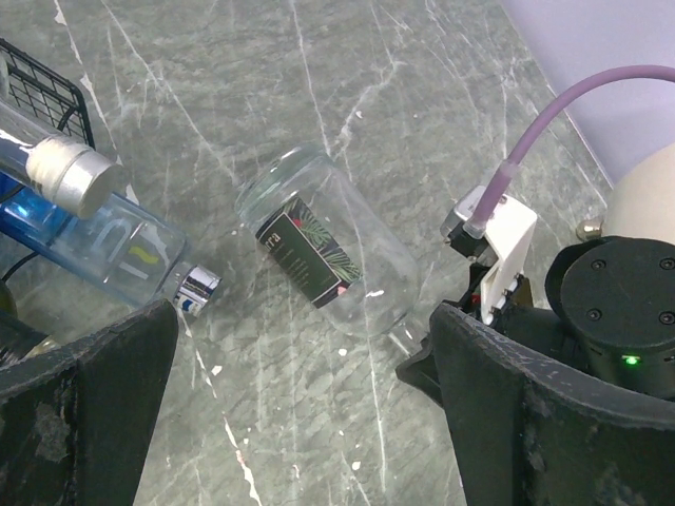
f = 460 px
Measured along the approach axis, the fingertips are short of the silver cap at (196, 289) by 10.1 centimeters.
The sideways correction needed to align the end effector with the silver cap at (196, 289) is 8.2 centimeters left.
